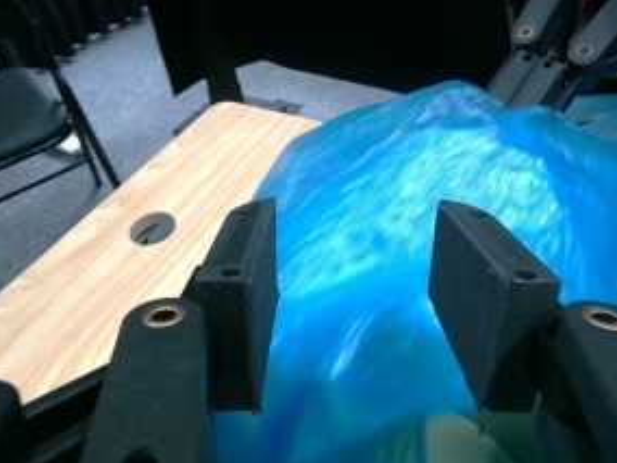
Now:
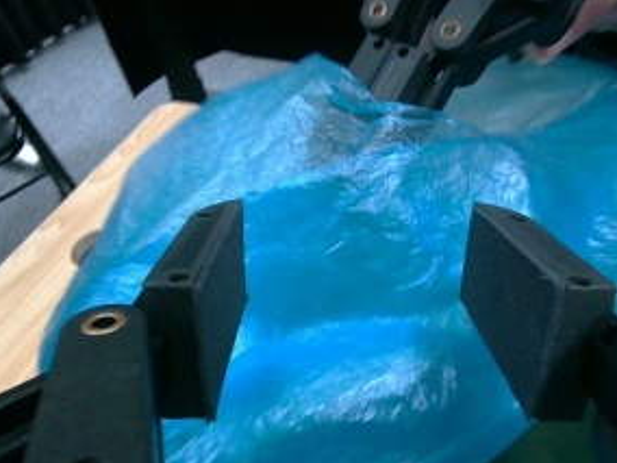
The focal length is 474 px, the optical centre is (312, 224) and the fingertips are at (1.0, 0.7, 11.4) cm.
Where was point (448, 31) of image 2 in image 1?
[583, 51]
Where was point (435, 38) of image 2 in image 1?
[572, 55]
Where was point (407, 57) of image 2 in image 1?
[550, 68]
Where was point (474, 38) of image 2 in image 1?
[602, 57]
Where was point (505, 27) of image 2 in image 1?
out of view
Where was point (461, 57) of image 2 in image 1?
[589, 71]
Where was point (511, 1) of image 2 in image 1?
out of view
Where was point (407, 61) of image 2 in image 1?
[550, 72]
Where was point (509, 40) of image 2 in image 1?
out of view
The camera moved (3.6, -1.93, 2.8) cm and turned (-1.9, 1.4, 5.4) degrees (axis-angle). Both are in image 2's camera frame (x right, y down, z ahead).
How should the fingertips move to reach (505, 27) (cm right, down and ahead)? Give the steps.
Same point in image 1: out of view, so can't triangulate
Depth by eye ≈ 12.1 cm
Right of the camera = (x − centre x) × depth / focal length = (505 − 312) × 12.1 / 474 = 4.9 cm
Down from the camera = (y − centre y) × depth / focal length = (27 − 224) × 12.1 / 474 = -5.0 cm
Offset = (right, down, depth) − fingertips = (4.9, -5.0, 12.1) − (1.0, 0.7, 11.4) = (3.9, -5.7, 0.7) cm
Between the fingers? no
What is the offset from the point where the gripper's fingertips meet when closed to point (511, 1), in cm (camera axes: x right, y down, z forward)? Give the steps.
Same point in image 1: out of view, so can't triangulate
Depth by eye ≈ 12.0 cm
Right of the camera = (x − centre x) × depth / focal length = (511 − 312) × 12.0 / 474 = 5.0 cm
Down from the camera = (y − centre y) × depth / focal length = (1 − 224) × 12.0 / 474 = -5.6 cm
Offset = (right, down, depth) − fingertips = (5.0, -5.6, 12.0) − (1.0, 0.7, 11.4) = (4.0, -6.3, 0.6) cm
Between the fingers? no
